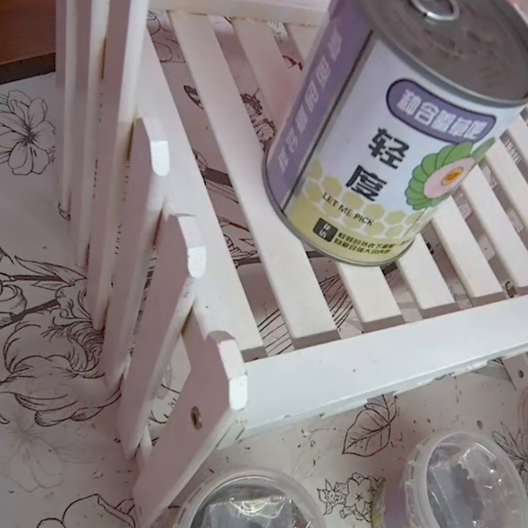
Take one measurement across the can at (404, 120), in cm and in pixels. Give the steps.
True size: about 6.4 cm
Edge pixels: (316, 45), (467, 173)
Size in pixels = sqrt((467 - 316)^2 + (173 - 45)^2) = 198 px
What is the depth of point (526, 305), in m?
0.235
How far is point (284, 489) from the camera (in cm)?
23.8
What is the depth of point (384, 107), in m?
0.165
